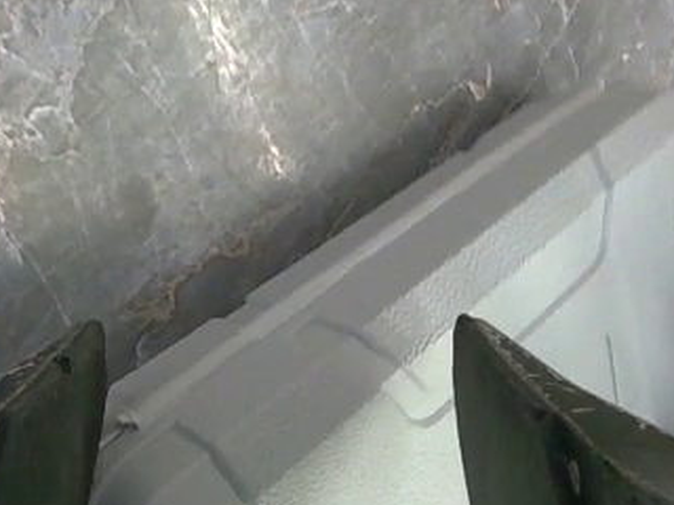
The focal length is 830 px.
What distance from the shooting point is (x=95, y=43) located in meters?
0.157

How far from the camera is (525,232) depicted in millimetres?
190

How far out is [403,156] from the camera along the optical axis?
0.222 metres

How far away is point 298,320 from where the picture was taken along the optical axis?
0.162 m

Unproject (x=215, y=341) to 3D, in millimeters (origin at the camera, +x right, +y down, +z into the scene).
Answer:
(-24, 17, 161)

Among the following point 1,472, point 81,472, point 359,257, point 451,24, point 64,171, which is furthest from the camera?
point 451,24

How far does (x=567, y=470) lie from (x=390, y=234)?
9.9 centimetres

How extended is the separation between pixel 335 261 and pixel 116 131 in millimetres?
54

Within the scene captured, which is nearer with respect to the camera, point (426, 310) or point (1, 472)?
point (1, 472)

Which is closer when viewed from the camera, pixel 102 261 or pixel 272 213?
pixel 102 261

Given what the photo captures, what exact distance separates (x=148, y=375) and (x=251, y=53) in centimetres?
7.5

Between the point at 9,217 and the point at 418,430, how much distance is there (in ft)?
0.289

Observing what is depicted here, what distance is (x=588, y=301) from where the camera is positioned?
215 mm

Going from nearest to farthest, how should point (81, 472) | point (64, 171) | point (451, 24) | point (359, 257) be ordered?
point (81, 472), point (64, 171), point (359, 257), point (451, 24)

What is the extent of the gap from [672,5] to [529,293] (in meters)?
0.180

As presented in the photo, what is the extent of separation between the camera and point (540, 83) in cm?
26.1

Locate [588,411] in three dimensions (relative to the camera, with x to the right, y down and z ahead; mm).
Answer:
(30, 19, 102)

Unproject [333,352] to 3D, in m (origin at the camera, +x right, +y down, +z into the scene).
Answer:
(-0.001, 0.018, 0.154)

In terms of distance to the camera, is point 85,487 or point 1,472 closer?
point 1,472

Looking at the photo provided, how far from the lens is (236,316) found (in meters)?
0.169

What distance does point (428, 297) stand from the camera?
0.169m

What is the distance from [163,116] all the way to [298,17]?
0.043m

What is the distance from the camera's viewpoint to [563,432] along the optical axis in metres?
0.096
